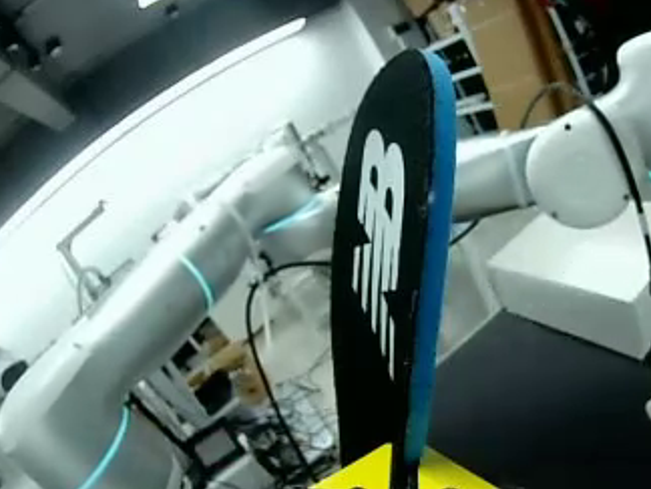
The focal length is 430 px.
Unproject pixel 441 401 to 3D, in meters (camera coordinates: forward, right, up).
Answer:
(0.794, 0.228, -0.316)

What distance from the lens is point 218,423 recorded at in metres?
1.833

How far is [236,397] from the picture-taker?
2.368 metres

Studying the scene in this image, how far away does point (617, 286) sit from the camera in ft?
1.865

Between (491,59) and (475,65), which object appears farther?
(475,65)

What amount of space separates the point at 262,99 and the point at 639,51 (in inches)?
186.56

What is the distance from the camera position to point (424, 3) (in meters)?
4.286

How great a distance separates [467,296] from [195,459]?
1.713 m

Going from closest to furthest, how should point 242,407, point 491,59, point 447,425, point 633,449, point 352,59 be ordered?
point 633,449
point 447,425
point 242,407
point 491,59
point 352,59

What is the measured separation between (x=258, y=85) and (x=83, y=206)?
7.712 feet

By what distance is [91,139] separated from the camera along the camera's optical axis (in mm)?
4201

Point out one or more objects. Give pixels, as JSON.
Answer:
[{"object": "insole", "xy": [388, 244]}]

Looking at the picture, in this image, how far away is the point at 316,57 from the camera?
15.529 ft

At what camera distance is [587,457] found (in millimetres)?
485

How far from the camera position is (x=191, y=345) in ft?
14.086

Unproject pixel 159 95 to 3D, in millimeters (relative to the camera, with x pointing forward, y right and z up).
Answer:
(4244, -1860, 1639)

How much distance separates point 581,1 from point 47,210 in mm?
5531

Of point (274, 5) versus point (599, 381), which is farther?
point (274, 5)
